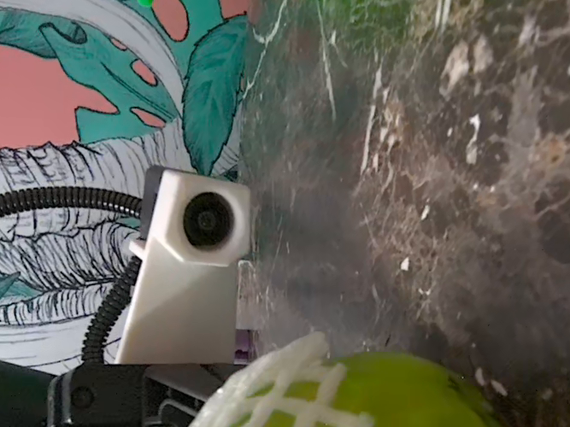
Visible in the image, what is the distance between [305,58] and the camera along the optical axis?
0.369 meters

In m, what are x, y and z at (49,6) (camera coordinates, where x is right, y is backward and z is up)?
(-0.230, -0.665, 0.183)

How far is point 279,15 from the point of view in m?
0.467

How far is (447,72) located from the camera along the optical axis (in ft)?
0.590

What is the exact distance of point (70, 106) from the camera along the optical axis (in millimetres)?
676

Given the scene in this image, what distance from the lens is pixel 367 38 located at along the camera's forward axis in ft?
0.848

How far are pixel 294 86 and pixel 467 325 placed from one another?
0.271 m

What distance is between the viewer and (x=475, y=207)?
0.506 feet

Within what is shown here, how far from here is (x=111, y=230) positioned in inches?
27.37

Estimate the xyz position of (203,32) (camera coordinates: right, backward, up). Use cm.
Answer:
(-8.2, -69.6, 17.5)

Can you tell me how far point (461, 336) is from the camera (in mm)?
152

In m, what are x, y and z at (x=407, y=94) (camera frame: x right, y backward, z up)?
(0.044, -0.208, 0.037)

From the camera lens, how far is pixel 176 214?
230 mm
